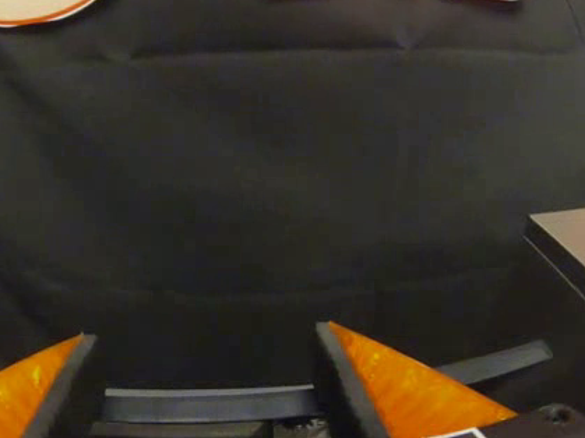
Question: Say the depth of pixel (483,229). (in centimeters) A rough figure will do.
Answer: 66 centimeters

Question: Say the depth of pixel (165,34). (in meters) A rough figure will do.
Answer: 0.46 meters

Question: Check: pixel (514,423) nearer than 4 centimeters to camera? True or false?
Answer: False

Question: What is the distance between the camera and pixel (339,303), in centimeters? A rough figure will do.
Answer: 70 centimeters

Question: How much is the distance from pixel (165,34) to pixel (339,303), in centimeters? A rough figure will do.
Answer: 51 centimeters

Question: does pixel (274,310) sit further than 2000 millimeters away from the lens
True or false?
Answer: False

